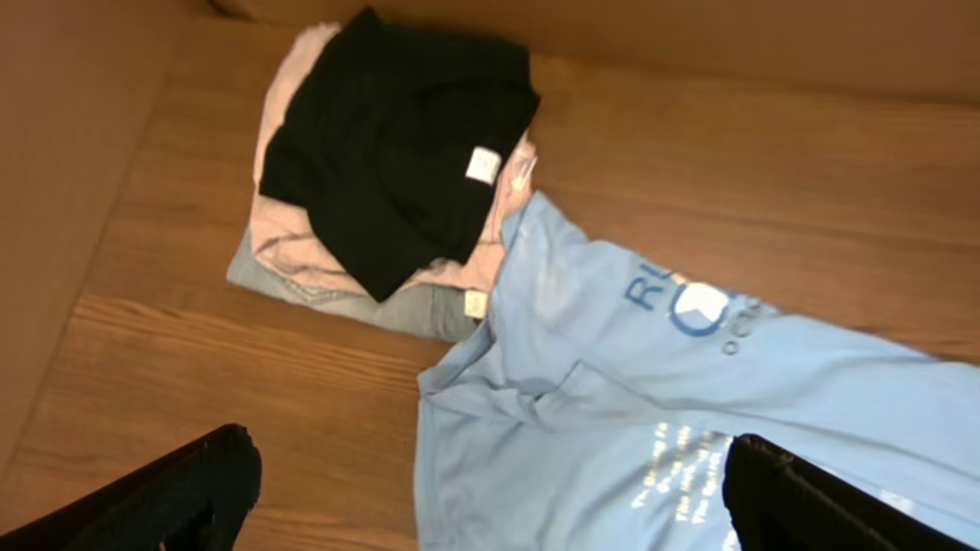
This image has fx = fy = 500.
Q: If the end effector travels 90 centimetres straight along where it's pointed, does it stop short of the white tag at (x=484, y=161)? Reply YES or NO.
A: NO
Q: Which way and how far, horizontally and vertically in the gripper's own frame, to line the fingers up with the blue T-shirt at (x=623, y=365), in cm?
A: It's 13.1 centimetres right and 22.2 centimetres down in the gripper's frame.
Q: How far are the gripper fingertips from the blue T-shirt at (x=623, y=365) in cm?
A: 42.1 centimetres.
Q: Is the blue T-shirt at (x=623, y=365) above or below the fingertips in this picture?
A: The blue T-shirt at (x=623, y=365) appears above the fingertips in the picture.
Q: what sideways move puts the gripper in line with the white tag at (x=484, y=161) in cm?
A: Looks like 0.6 centimetres left.
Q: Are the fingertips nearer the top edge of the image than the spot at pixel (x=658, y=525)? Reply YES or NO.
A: YES.
